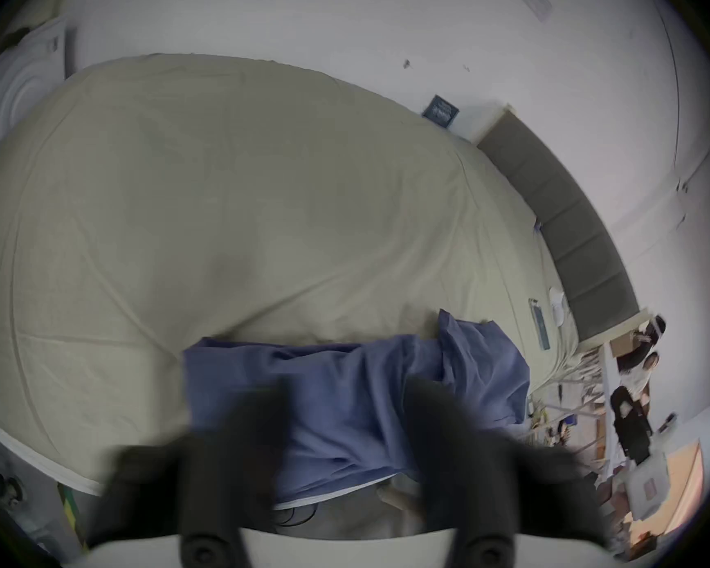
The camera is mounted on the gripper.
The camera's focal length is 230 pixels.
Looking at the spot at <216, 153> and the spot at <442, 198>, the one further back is the spot at <442, 198>.
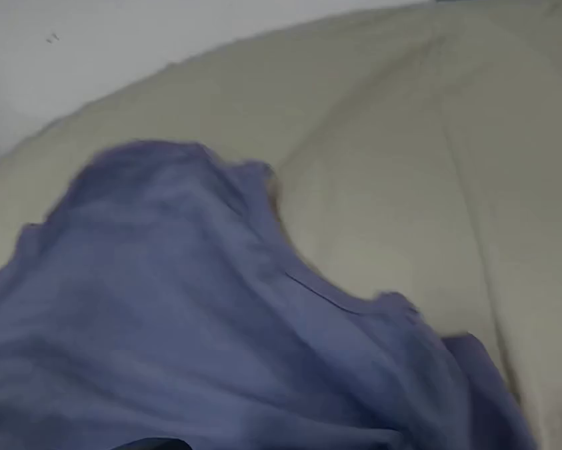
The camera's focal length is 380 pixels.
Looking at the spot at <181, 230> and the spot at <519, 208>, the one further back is the spot at <181, 230>.
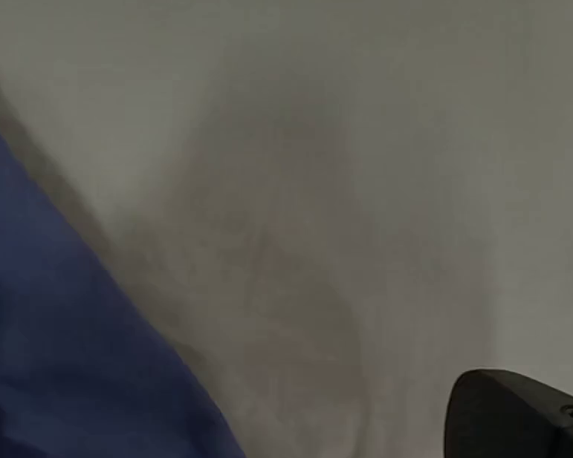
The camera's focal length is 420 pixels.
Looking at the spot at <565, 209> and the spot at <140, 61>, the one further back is the spot at <565, 209>.
